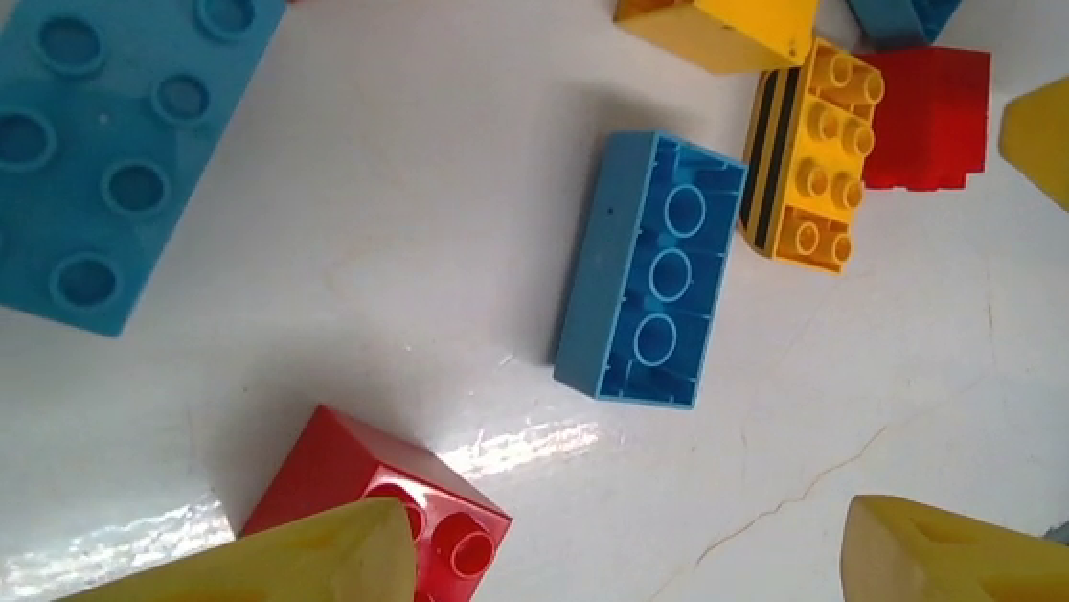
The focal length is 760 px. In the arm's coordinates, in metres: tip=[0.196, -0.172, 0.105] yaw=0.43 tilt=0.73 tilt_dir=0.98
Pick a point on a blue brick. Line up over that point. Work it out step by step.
Blue brick: pixel (135, 37)
Going straight down, the gripper lands at: (376, 386)
Error right in the picture ≈ -0.043 m
Error up in the picture ≈ 0.068 m
Picture right, in the arm's axes = (cos(yaw), sin(yaw)) = (cos(0.43), sin(0.43)) = (0.909, 0.417)
Picture up, in the arm's axes = (-sin(yaw), cos(yaw)) = (-0.417, 0.909)
Move = error right * picture right + error up * picture up = -0.043 * (0.909, 0.417) + 0.068 * (-0.417, 0.909) = (-0.067, 0.044) m
New position = tip + move = (0.196, -0.172) + (-0.067, 0.044) = (0.129, -0.128) m
Length of the move = sqrt((-0.067)^2 + 0.044^2) = 0.080 m
Lined up to begin with (within 0.02 m)? 0.080 >= 0.02, so no
